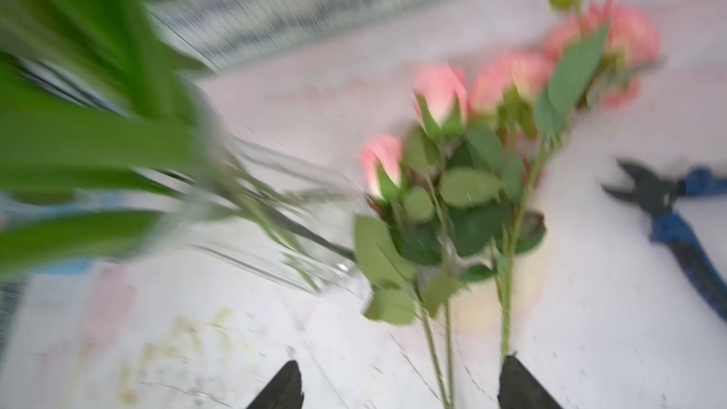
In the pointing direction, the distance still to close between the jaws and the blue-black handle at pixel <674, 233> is 10.3 cm.
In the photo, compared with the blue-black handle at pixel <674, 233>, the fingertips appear lower.
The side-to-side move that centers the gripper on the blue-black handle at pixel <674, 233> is 18.3 cm right.
